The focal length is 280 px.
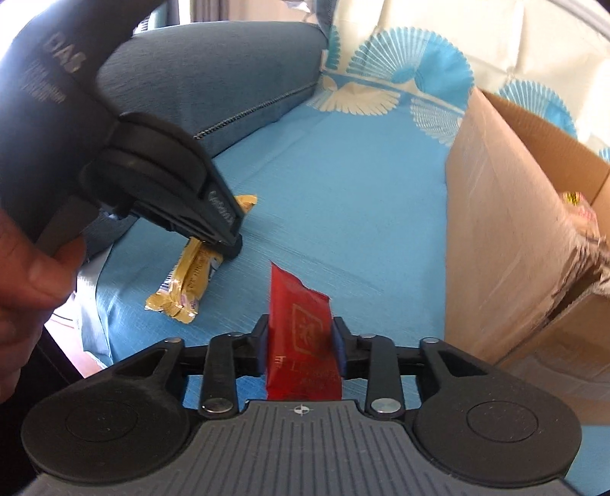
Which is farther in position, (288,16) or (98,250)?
(288,16)

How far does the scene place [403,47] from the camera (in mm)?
453

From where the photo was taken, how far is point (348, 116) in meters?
0.455

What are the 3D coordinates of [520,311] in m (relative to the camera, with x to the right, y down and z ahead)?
(0.098, 0.025, 0.099)

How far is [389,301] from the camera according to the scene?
205 mm

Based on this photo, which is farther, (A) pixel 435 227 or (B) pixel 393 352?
(A) pixel 435 227

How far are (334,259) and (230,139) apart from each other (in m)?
0.235

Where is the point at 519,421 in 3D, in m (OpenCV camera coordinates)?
(0.048, 0.036, 0.041)

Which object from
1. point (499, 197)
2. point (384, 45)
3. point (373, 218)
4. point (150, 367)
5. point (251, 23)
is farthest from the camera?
point (384, 45)

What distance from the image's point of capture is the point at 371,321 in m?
0.191

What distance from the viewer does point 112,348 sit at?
16.5 cm

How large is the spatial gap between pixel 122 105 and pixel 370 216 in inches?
9.94

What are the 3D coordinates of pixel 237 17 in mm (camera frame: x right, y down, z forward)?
(-227, -834, 721)

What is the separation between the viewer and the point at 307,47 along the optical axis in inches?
16.89

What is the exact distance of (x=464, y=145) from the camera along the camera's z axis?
0.906 ft

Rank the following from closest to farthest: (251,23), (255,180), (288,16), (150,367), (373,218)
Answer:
(150,367) → (373,218) → (255,180) → (251,23) → (288,16)

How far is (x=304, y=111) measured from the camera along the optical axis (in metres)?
0.459

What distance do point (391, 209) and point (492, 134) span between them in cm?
13.1

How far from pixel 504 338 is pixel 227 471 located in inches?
5.14

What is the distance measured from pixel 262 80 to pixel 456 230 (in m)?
0.322

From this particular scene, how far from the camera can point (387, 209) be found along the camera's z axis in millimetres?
282

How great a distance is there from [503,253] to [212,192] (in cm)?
15.4

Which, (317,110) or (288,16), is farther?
(288,16)
